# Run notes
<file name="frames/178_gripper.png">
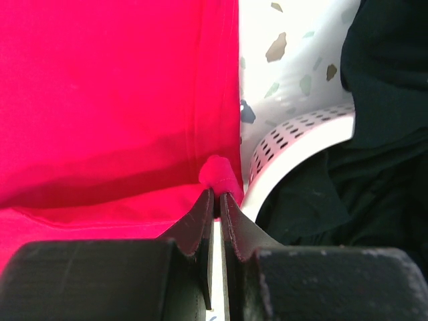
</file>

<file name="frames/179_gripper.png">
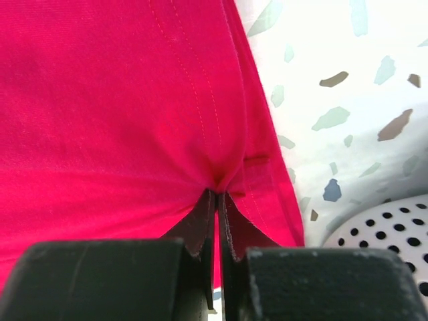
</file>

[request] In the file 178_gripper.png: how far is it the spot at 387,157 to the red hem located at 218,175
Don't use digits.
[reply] ten centimetres
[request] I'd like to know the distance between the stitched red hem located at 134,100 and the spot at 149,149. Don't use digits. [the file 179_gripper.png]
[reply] three centimetres
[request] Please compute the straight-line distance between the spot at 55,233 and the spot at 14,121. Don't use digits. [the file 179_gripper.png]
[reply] seven centimetres
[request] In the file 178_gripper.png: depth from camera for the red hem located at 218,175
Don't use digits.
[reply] fifteen centimetres
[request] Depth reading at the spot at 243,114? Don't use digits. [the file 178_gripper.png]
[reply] twenty-two centimetres
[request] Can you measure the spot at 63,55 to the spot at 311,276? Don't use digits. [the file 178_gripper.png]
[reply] twenty-one centimetres
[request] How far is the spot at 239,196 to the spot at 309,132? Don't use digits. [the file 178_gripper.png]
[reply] five centimetres
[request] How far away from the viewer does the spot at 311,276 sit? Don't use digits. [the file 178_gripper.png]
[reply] three centimetres
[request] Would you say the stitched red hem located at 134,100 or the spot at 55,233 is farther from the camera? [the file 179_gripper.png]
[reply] the spot at 55,233
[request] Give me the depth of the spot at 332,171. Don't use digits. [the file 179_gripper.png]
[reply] sixteen centimetres
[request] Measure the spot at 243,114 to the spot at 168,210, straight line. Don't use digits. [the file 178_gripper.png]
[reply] ten centimetres
